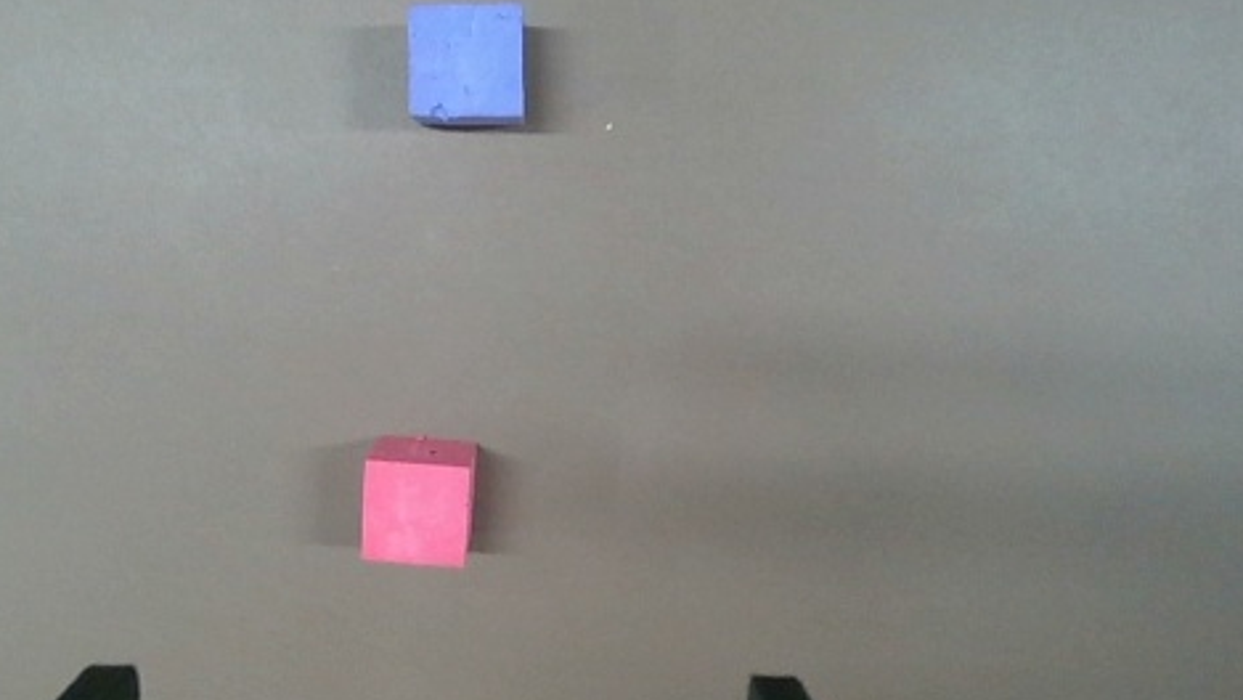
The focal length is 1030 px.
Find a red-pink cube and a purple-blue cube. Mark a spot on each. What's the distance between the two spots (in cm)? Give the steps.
Red-pink cube: pixel (422, 481), depth ~ 57.8 cm
Purple-blue cube: pixel (462, 43), depth ~ 54.5 cm
Difference across the image ~ 23.8 cm
Depth difference = 57.8 - 54.5 = 3.3 cm
Total distance = sqrt(difference across the image**2 + depth difference**2) = sqrt(23.8**2 + 3.3**2) = 24.0 cm
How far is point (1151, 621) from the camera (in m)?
0.64
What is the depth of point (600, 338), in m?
0.62
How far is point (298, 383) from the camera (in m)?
0.63
